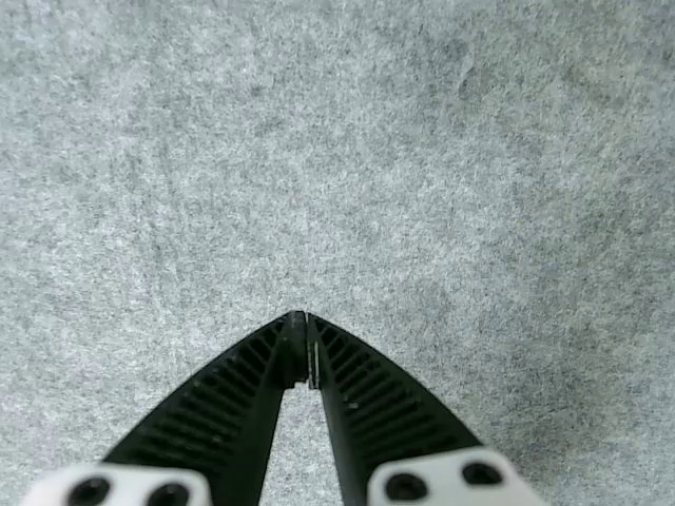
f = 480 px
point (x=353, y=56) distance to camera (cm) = 18.2
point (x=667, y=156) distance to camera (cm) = 19.3
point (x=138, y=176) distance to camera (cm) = 20.0
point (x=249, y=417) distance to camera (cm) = 9.2
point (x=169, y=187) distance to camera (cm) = 20.2
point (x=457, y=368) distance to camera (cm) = 23.5
